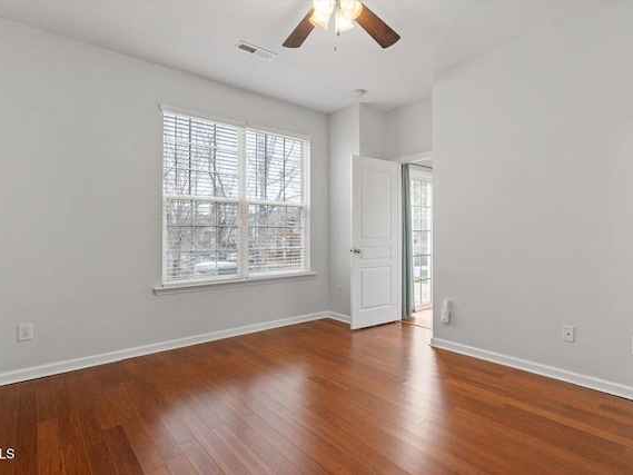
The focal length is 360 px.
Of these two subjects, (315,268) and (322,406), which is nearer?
(322,406)

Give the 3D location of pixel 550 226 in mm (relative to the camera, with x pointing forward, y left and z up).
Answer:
(2819, -1872, 89)

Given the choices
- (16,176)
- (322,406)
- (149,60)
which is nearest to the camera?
(322,406)

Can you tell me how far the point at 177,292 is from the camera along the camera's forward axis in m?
3.69

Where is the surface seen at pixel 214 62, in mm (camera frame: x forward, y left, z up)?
(3559, 984, 1690)

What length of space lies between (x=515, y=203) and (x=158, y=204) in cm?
328

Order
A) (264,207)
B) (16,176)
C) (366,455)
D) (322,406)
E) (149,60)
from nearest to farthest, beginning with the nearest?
(366,455), (322,406), (16,176), (149,60), (264,207)

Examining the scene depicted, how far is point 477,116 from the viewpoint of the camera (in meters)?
3.31

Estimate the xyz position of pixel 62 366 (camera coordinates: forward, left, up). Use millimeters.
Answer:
(3071, 2073, -1058)

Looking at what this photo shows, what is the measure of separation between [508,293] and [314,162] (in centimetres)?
284

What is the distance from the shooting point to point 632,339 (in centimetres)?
241

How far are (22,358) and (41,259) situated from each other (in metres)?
0.77

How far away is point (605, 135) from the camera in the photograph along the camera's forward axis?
2539mm

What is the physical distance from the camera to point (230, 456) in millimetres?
1844

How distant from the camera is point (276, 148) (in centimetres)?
450

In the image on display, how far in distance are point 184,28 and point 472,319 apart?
3.56 metres

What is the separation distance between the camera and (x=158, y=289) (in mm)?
3556

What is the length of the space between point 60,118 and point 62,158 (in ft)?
1.09

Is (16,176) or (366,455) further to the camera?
(16,176)

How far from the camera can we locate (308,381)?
2785 millimetres

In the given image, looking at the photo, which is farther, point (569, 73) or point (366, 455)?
point (569, 73)

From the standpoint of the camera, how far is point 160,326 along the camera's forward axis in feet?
11.8

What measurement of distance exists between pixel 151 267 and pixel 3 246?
3.52ft
